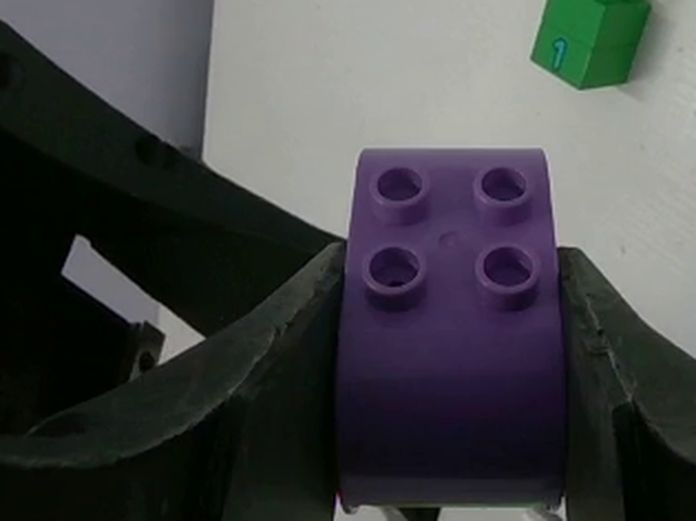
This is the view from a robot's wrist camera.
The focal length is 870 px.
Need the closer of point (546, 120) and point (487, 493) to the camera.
point (487, 493)
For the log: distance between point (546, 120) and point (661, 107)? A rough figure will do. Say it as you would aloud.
seven centimetres
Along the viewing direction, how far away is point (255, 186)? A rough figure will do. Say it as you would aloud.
sixty-eight centimetres
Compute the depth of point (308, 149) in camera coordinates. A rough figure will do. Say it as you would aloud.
sixty-one centimetres
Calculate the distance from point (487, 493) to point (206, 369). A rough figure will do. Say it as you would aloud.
five centimetres
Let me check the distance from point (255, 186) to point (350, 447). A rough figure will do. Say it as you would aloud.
fifty-seven centimetres
